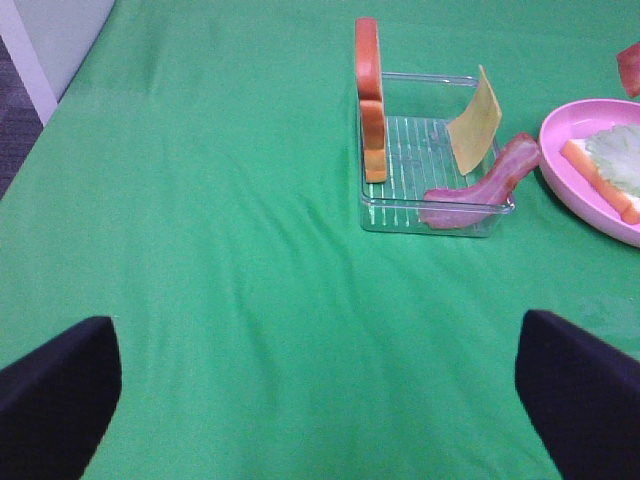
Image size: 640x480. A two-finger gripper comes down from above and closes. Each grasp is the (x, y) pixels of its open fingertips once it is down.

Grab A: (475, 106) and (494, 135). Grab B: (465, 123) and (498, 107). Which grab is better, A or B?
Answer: B

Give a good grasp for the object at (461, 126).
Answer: [[470, 87], [496, 144]]

